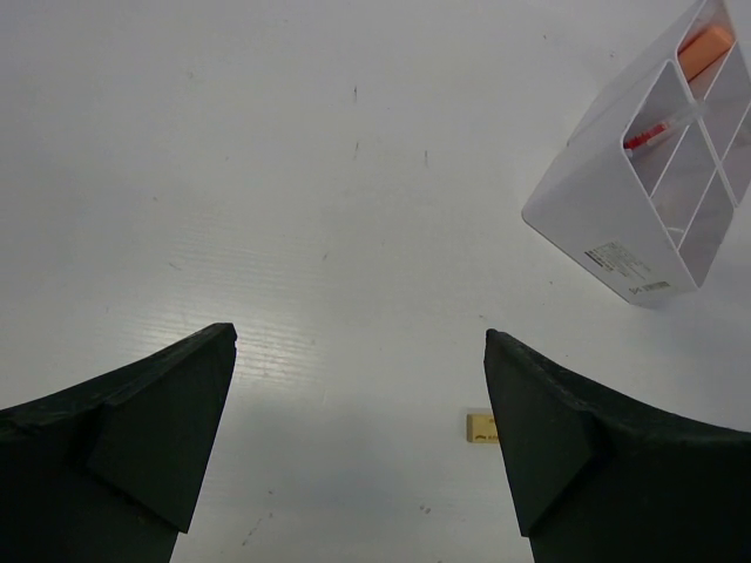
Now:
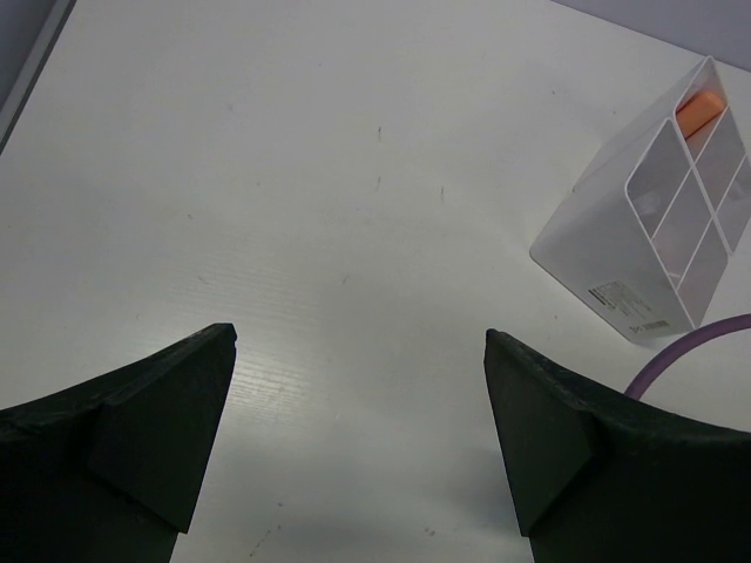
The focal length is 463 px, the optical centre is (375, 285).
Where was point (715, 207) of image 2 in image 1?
[720, 155]
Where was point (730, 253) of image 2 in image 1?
[736, 206]
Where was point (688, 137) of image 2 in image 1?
[691, 80]
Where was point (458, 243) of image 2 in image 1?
[445, 209]
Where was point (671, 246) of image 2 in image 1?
[672, 202]
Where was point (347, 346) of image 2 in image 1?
[332, 326]
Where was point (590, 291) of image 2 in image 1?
[587, 253]
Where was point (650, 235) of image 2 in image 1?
[649, 192]
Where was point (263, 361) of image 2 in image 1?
[244, 347]
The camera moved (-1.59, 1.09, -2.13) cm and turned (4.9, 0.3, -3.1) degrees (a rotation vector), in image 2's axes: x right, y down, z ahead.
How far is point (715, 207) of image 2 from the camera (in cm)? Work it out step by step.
Same point in image 1: (720, 155)
Lens distortion: small
With the camera's turn undone = (720, 155) rotated by (-4.9, -0.3, 3.1) degrees = (715, 215)
Shift in y = 215 - 207 = 8 px, too small to triangulate
Depth ~ 40.4 cm
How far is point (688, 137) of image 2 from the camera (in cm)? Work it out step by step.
Same point in image 1: (691, 80)
Lens distortion: small
With the camera's turn undone = (691, 80) rotated by (-4.9, -0.3, 3.1) degrees = (687, 143)
Shift in y = 143 - 137 = 6 px, too small to triangulate
Depth ~ 43.1 cm
